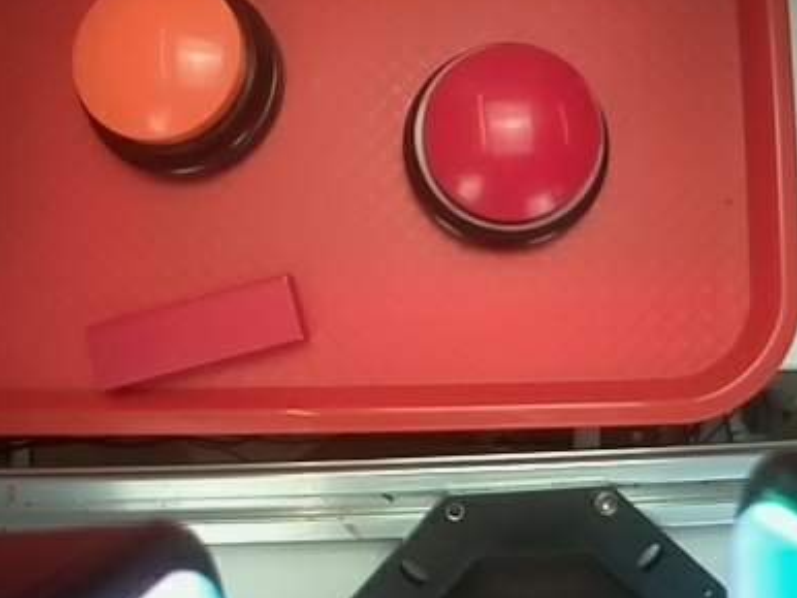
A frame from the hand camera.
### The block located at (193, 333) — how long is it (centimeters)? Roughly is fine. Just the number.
9

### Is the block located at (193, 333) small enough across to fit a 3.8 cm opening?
yes

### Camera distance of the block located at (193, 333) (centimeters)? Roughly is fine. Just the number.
28

